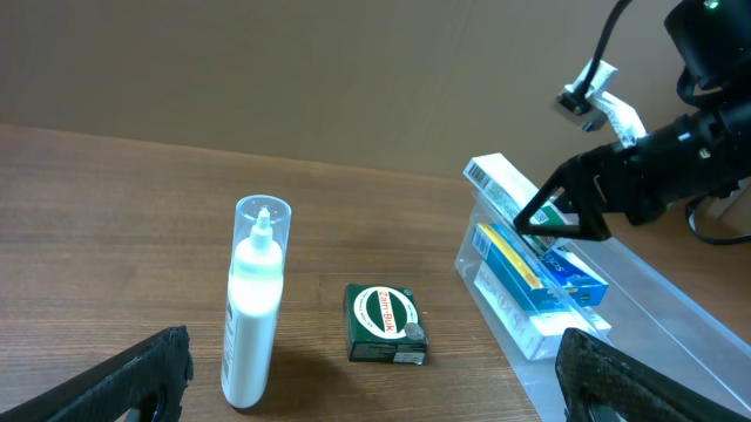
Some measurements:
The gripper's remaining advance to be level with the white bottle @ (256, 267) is 0.10 meters.
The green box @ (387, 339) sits 0.22 meters from the gripper's fingertips.
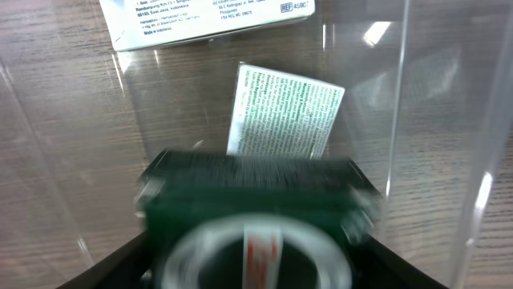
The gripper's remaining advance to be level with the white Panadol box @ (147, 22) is 0.04 meters.
